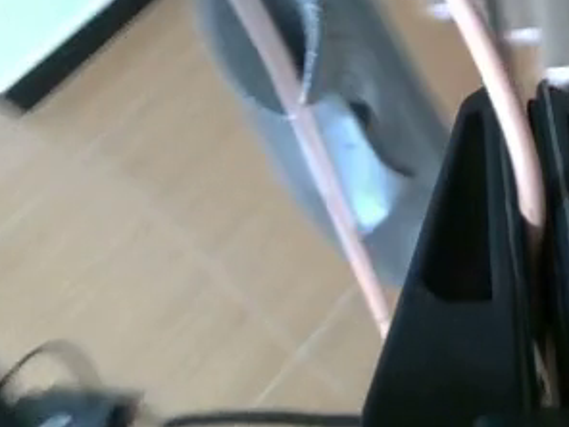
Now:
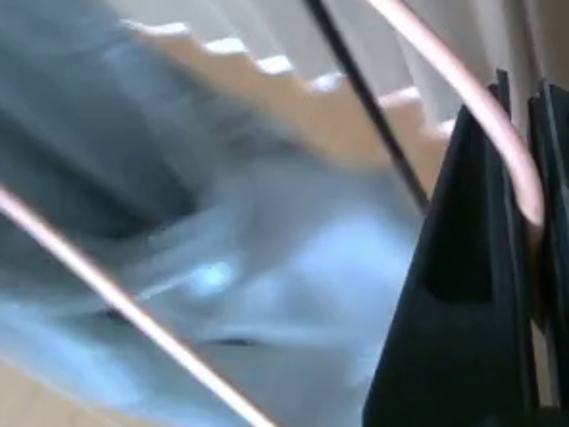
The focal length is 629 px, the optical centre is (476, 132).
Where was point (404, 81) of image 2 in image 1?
[526, 14]
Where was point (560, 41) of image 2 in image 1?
out of view
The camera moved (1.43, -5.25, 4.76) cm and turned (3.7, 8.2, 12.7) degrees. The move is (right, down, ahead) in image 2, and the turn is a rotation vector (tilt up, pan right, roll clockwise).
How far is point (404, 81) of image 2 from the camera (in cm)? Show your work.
Match in image 1: (526, 14)
Lens distortion: small
With the camera's turn undone = (526, 14) rotated by (-3.7, -8.2, -12.7) degrees = (414, 57)
Shift in y = 57 − 81 = -24 px
Pixels from centre = 57 − 132 = -75 px
Depth = (focal length × move down − pixels from centre × move ahead) / shift = (629 × (-5.25) − (-75) × 4.76) / (-24) = (-3302.25 − (-357)) / (-24) = -2945.25 / (-24) = 122.7 cm
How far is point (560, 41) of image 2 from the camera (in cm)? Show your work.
Match in image 1: out of view, so can't triangulate
Depth by eye ≈ 96.5 cm
